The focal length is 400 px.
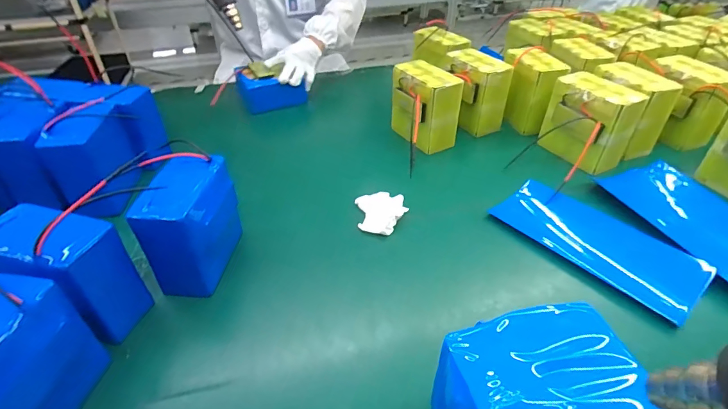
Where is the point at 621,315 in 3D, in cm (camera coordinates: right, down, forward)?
(35.7, 15.4, 55.5)

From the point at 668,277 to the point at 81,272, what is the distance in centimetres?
76.1

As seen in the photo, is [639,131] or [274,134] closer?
[639,131]

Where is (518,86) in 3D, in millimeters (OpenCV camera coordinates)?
(326, -248, 848)

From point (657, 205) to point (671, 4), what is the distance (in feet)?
2.89

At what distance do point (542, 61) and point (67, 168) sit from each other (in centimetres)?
90.0

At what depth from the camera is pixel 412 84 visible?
78.4 cm

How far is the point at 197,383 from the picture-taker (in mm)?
458

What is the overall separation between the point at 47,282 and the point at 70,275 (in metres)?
0.03

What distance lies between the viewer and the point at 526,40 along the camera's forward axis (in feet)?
3.28

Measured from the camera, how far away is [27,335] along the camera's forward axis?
14.15 inches

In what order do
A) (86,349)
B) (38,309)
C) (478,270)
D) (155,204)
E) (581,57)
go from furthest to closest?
(581,57), (478,270), (155,204), (86,349), (38,309)

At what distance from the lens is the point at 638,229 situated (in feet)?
2.14

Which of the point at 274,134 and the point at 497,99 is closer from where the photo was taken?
the point at 497,99

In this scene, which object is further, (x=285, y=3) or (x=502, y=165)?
(x=285, y=3)

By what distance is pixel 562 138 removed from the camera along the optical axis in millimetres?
782

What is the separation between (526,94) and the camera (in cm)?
83.7

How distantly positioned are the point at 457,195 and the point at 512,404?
47.2cm

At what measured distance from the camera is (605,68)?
803 mm

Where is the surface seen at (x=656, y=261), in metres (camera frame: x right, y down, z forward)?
(0.444, 0.086, 0.608)

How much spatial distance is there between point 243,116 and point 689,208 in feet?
3.10

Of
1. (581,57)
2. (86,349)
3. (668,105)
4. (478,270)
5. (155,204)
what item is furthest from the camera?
(581,57)

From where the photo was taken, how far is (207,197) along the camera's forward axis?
0.50 metres
